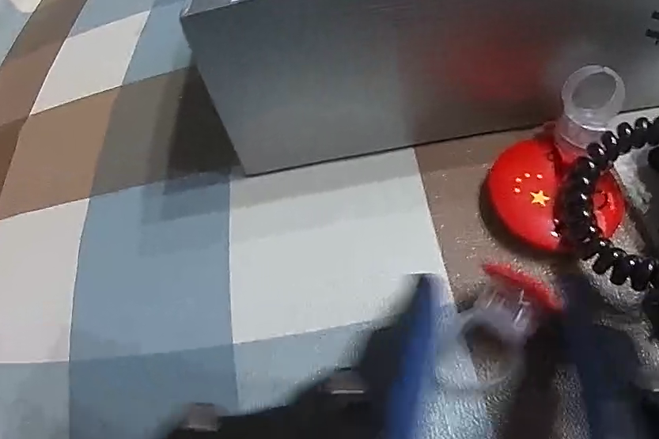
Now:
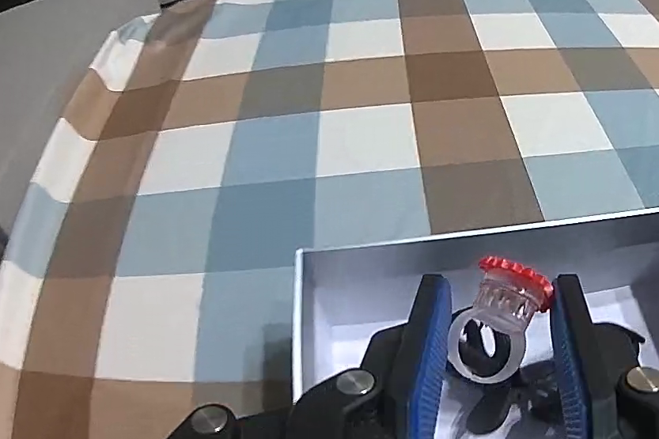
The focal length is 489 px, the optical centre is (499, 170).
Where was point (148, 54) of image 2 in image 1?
out of view
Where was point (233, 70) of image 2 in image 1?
out of view
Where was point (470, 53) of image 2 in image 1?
out of view
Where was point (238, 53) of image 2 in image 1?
out of view
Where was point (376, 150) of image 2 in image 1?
out of view
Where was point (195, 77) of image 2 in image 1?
out of view
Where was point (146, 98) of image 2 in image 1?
out of view
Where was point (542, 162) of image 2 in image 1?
out of view
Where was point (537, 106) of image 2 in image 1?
out of view
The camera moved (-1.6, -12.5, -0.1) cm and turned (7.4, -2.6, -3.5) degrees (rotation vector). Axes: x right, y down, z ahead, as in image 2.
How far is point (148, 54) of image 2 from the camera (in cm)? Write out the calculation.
In image 1: out of view, so can't triangulate
Estimated depth ≈ 35.5 cm
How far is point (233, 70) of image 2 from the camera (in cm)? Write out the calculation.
In image 1: out of view, so can't triangulate
Estimated depth ≈ 34.9 cm
